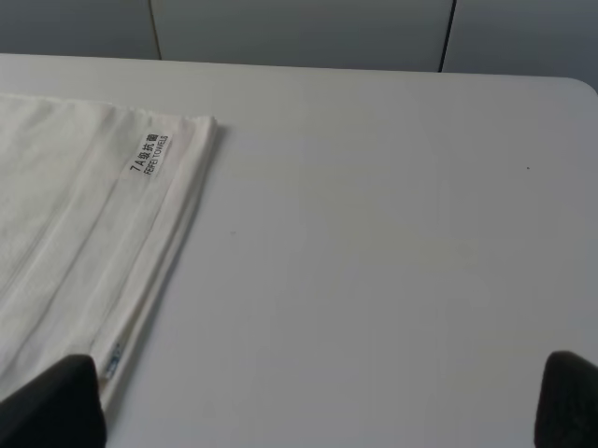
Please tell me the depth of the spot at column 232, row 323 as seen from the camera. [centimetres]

42.0

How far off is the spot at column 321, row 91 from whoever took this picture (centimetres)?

60.2

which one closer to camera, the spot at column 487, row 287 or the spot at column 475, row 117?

spot at column 487, row 287

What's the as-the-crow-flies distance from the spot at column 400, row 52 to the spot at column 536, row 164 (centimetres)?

27.6

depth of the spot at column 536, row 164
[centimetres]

53.8

